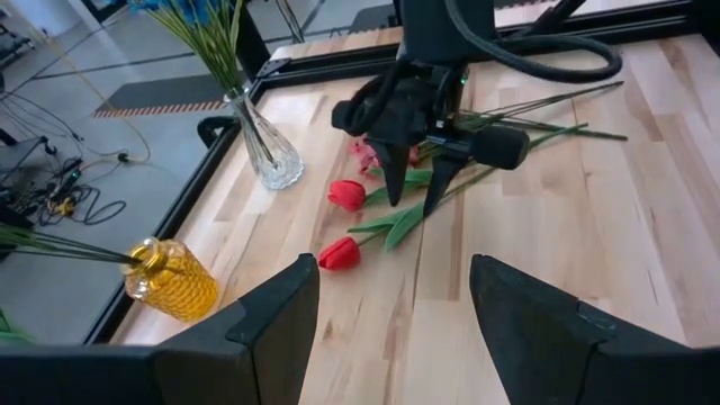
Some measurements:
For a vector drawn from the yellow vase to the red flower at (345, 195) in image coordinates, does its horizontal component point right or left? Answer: Right.
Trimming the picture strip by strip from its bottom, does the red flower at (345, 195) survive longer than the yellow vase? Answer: Yes.
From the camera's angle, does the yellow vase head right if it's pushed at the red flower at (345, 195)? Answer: Yes.
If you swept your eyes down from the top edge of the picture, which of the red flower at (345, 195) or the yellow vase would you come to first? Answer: The red flower.
